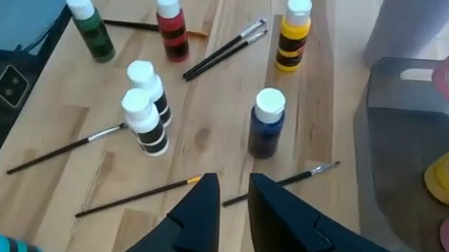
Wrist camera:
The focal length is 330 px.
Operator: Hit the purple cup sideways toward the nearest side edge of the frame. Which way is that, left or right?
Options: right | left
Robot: right
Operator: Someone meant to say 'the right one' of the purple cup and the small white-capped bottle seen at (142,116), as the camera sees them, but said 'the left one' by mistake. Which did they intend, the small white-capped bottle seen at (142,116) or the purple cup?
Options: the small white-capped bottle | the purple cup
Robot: the purple cup
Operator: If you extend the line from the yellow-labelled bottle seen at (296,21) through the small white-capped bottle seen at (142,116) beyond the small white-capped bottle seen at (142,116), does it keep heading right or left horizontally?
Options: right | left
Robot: left
